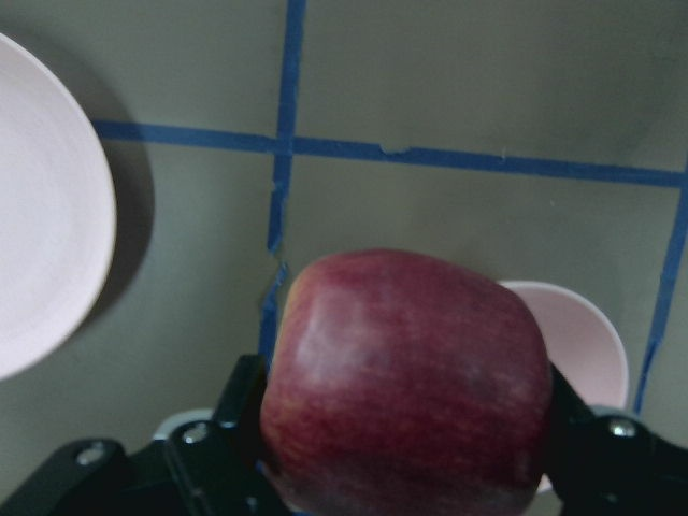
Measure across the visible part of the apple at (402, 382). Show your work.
Physical span ≈ 7.1 cm
Edges: (268, 382), (553, 382)
Span in pixels = 553 - 268 = 285 px
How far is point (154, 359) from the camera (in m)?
0.296
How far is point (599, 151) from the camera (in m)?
0.295
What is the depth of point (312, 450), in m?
0.113
